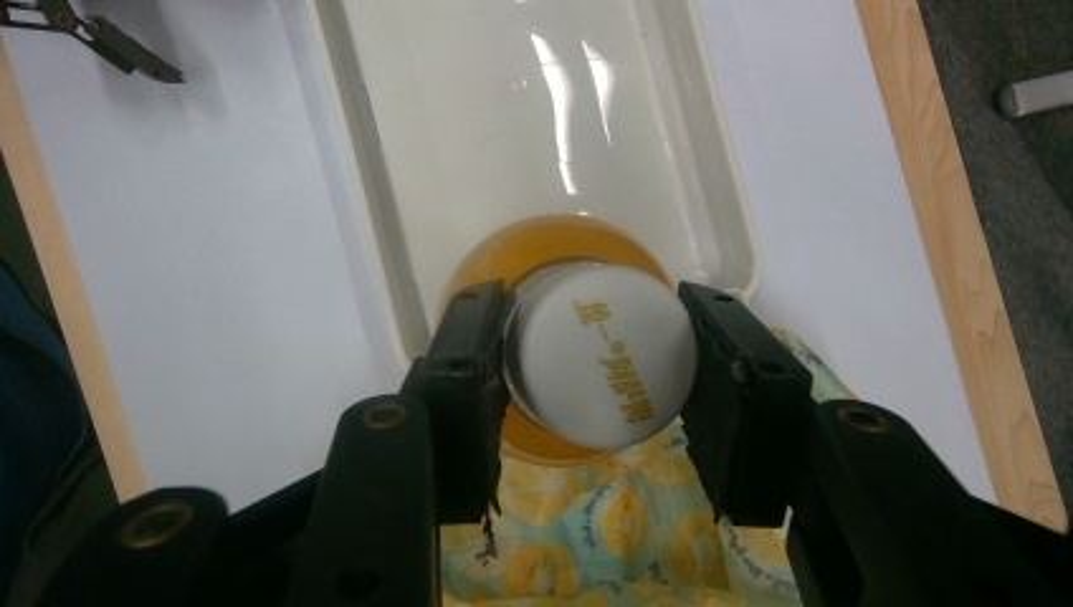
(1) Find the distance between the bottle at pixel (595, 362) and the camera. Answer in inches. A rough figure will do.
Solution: 4 inches
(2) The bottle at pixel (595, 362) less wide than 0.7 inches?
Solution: no
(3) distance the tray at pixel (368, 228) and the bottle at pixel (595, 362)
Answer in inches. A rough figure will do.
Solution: 9 inches
